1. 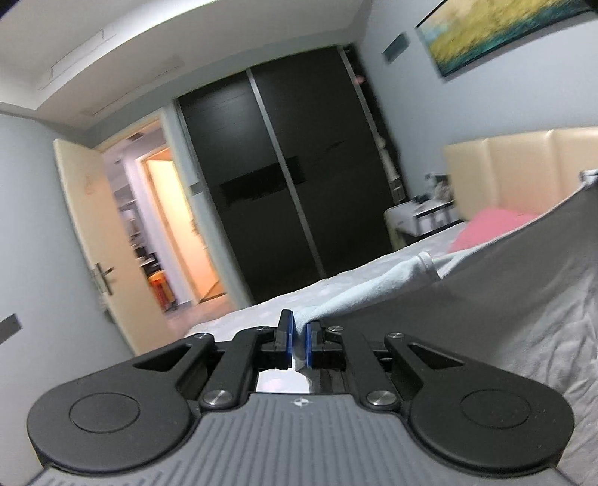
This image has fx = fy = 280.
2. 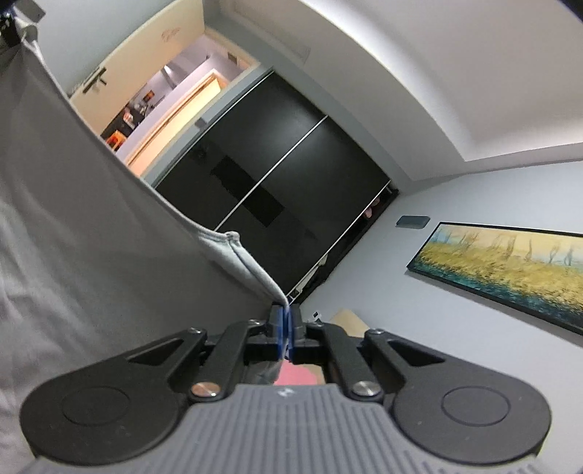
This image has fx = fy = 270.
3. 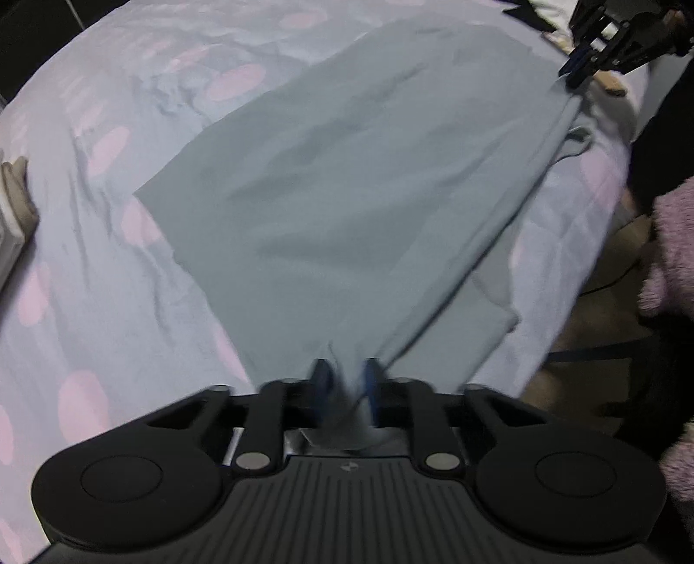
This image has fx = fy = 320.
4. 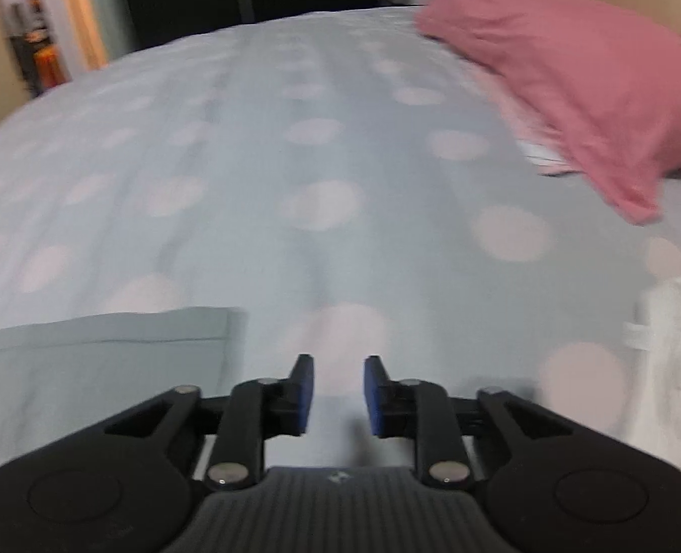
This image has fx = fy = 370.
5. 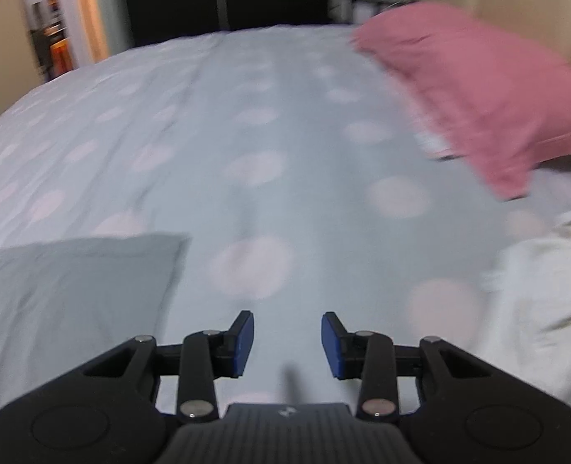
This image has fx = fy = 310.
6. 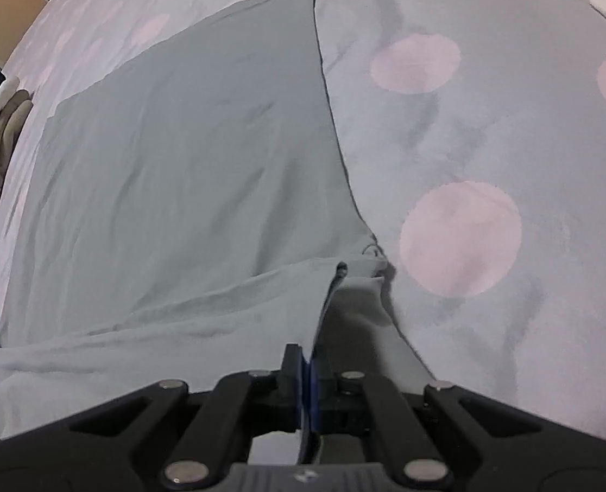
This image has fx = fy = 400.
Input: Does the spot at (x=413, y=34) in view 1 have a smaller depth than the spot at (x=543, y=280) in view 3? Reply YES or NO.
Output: NO
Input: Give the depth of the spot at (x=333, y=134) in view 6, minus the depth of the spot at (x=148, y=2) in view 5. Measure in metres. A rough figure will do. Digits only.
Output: -1.2
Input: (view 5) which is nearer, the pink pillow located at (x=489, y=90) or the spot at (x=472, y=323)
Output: spot at (x=472, y=323)
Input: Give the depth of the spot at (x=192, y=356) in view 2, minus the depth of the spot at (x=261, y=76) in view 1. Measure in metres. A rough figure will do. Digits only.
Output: -1.9
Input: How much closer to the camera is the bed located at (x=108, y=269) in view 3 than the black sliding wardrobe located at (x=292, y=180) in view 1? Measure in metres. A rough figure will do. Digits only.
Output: 2.0
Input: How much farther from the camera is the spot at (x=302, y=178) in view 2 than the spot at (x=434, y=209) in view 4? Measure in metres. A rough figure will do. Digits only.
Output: 2.0
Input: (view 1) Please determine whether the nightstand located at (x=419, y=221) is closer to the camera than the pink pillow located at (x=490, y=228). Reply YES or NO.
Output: NO
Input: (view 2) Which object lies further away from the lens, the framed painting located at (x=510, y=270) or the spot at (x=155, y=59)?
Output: spot at (x=155, y=59)
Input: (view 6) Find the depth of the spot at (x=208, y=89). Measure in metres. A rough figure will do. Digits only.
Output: 0.4
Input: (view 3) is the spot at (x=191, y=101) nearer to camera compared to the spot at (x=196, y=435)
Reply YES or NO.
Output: NO
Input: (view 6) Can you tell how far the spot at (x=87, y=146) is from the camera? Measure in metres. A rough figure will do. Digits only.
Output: 0.4
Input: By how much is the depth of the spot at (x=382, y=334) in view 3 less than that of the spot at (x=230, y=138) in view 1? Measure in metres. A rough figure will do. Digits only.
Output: 1.9
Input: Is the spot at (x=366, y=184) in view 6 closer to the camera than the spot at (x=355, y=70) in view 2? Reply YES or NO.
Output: YES
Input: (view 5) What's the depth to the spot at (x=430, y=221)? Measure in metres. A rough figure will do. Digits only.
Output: 0.3
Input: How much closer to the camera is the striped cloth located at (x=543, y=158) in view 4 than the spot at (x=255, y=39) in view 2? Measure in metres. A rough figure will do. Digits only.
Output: 1.7
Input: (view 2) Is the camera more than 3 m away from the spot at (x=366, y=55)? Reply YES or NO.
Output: NO
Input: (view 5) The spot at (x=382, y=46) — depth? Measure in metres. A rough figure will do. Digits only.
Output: 0.6
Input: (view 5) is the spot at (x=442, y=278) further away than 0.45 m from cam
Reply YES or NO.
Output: NO
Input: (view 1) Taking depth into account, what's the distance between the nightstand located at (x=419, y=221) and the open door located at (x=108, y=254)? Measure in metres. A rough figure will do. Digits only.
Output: 2.2
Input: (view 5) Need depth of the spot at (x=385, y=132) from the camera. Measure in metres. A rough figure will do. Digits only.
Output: 0.4
